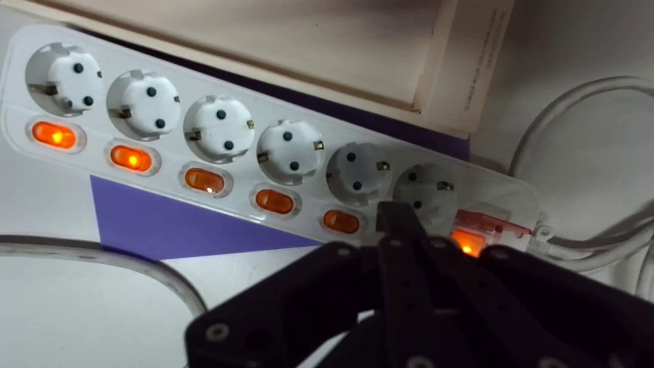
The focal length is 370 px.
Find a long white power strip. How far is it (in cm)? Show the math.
Position in the image: (114, 114)
Opposite edges: (242, 218), (282, 100)
Size in pixels = sqrt((282 - 242)^2 + (218 - 100)^2) = 125 px
True size: about 7.3 cm
Depth = focal length * true size / size in pixels = 370 * 7.3 / 125 = 21.6 cm
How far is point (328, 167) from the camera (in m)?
0.229
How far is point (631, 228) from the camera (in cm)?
28.8
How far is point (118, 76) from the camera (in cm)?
20.3
